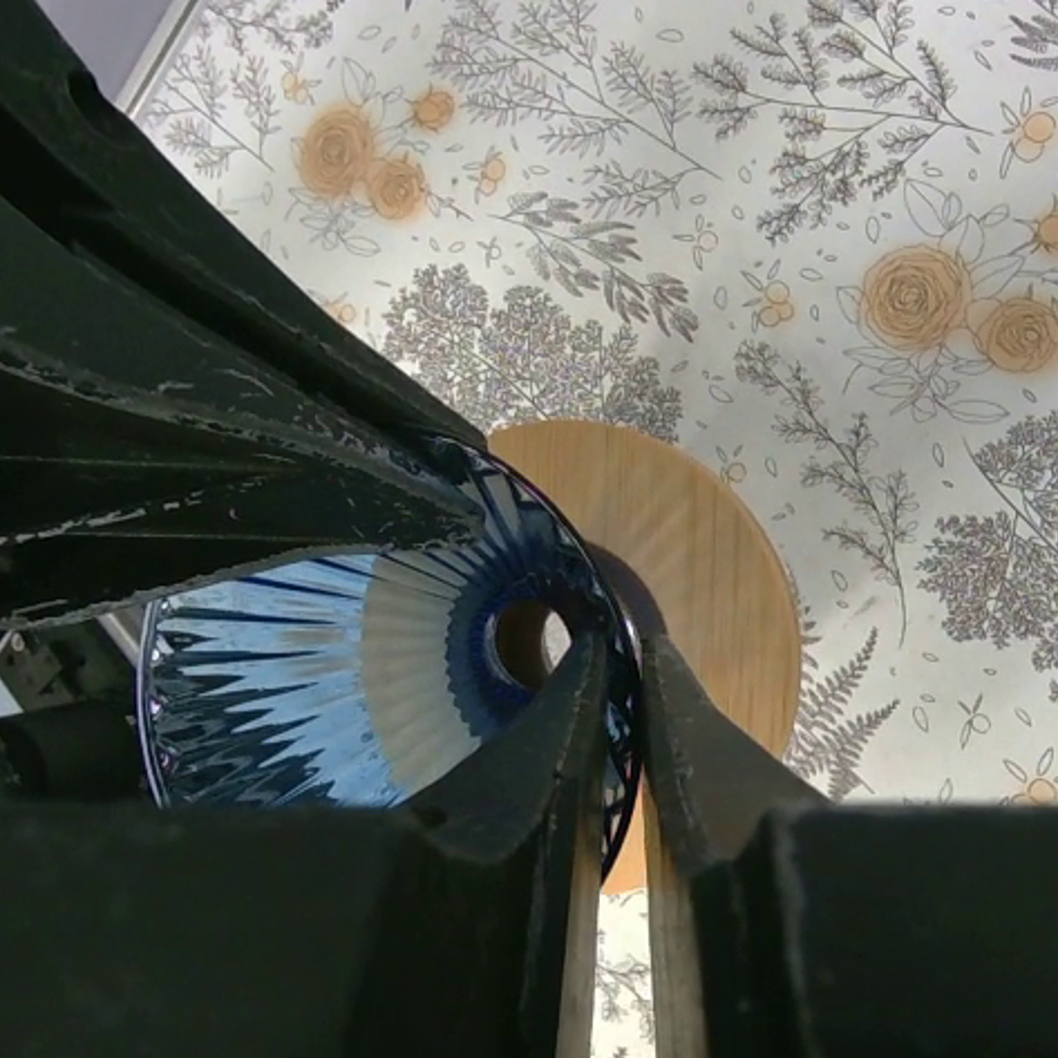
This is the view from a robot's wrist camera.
**Width of the wooden disc located at 634,493 greater than 0.02 m? Format: JSON**
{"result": true}

**Along its longest axis, how long is the wooden disc located at 634,493? (Unit: m) Format: JSON**
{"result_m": 0.084}

